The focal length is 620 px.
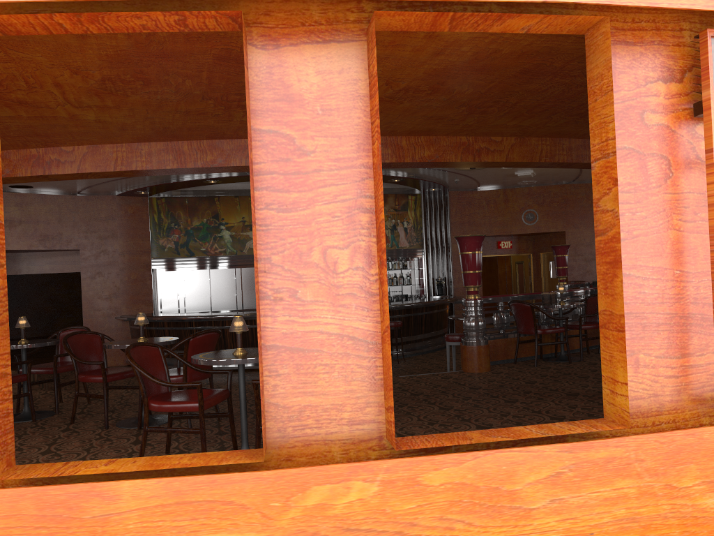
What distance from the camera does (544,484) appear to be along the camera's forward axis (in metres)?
2.04

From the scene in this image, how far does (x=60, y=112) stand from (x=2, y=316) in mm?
2055

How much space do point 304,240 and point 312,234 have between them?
35 millimetres

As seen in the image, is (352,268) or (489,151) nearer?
(352,268)

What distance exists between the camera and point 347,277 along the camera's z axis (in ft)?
7.10

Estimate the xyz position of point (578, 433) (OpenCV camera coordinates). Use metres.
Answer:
(0.82, 0.58, 2.29)

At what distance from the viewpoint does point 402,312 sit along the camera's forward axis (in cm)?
1209

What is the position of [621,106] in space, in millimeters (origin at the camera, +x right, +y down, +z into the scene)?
(1004, -645, 2347)

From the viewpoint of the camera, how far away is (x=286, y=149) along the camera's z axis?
214 centimetres

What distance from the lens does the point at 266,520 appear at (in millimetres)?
1907

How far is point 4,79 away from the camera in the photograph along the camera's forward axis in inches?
121

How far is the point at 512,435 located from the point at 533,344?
20.6 ft

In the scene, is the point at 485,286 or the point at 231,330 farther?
the point at 485,286

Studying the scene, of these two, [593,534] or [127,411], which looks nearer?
[593,534]

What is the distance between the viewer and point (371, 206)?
2.18 metres

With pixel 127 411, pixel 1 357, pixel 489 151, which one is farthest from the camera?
pixel 127 411

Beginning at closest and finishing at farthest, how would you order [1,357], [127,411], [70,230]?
[1,357]
[127,411]
[70,230]

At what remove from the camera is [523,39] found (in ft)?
9.40

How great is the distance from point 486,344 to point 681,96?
5178 millimetres

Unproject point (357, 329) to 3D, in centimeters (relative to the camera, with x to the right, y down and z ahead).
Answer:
(0, 18, 217)

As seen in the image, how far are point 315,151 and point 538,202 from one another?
13420mm

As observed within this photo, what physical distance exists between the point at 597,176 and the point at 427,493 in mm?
1284

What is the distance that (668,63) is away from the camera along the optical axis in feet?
7.85
